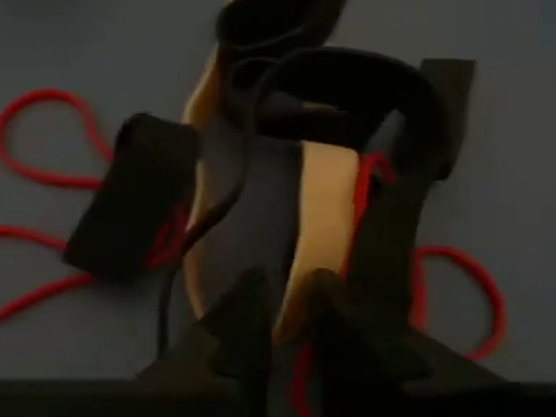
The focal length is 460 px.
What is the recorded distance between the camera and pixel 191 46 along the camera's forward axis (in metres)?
0.18

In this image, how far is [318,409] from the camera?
4.70 inches

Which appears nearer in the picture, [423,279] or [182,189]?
[182,189]

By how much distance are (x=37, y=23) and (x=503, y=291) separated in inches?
7.88

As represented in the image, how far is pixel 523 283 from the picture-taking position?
14.8cm

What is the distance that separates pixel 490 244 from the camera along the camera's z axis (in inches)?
6.06

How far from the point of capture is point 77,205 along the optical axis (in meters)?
0.14

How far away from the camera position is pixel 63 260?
119mm

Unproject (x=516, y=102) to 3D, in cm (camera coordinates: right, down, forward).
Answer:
(9.7, -4.3, 19.1)

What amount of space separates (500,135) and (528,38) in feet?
0.22

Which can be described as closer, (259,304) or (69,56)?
(259,304)

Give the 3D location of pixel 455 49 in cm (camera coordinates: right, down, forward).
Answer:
(7.8, -7.0, 20.3)

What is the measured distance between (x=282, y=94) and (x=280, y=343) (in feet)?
0.26

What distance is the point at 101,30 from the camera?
181mm

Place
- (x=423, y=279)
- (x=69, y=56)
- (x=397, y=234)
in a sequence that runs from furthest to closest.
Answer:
(x=69, y=56) → (x=423, y=279) → (x=397, y=234)

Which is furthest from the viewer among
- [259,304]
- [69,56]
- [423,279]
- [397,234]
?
[69,56]

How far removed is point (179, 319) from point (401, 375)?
0.08 metres

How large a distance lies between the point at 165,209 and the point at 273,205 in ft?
0.14

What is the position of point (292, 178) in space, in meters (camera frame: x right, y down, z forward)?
(0.005, -0.010, 0.156)

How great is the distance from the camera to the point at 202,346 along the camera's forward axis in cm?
6.6

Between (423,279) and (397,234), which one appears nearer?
(397,234)

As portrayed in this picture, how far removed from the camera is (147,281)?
0.429 ft
